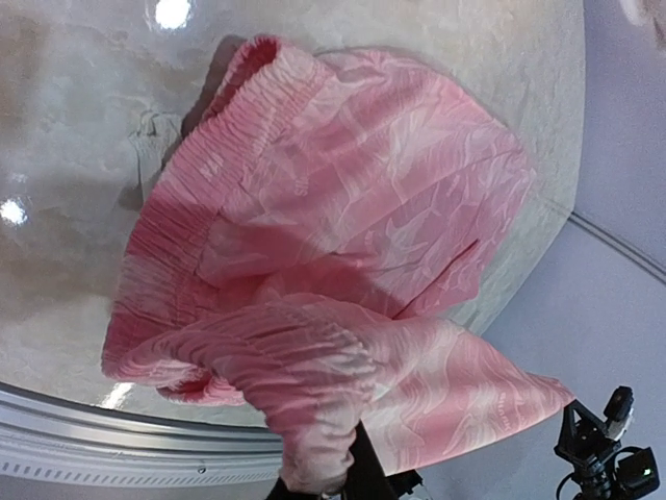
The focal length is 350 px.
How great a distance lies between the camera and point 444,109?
253 millimetres

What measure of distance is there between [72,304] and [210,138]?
0.428 ft

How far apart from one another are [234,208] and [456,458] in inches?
32.29

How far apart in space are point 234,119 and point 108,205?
81 mm

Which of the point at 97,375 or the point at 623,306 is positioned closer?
the point at 97,375

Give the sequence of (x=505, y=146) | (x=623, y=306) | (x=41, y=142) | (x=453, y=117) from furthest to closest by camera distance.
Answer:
(x=623, y=306)
(x=505, y=146)
(x=453, y=117)
(x=41, y=142)

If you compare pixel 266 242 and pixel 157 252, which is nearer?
pixel 157 252

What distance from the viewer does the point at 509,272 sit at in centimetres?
63.6

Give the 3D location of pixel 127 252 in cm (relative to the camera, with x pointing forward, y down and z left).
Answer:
(17.5, 0.4, 11.3)

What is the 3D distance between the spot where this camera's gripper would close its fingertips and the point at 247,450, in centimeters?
38.0

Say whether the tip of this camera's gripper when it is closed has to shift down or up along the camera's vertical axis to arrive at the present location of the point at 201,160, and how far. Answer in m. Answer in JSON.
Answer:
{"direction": "up", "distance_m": 0.095}

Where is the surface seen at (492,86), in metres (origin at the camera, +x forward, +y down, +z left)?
(0.298, -0.154, -0.159)

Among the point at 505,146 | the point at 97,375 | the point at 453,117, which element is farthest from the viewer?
the point at 505,146

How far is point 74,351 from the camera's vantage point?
186 mm

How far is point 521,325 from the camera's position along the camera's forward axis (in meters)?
0.782

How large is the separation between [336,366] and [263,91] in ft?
0.442

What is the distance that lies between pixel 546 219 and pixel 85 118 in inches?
29.29

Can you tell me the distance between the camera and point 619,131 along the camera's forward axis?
0.477 m

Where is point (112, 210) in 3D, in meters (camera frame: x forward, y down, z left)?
(0.164, -0.018, 0.116)

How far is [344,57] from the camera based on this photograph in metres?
0.194

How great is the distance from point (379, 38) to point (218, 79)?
0.109 meters

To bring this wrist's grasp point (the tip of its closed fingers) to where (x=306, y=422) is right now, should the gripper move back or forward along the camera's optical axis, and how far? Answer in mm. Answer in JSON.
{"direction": "back", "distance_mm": 19}

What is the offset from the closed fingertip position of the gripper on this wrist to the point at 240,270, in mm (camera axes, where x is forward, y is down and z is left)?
(123, -37, 56)

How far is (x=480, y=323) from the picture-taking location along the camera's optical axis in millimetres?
690

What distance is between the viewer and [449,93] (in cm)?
24.4

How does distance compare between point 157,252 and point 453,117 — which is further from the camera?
point 453,117

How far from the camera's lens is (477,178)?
0.355 meters
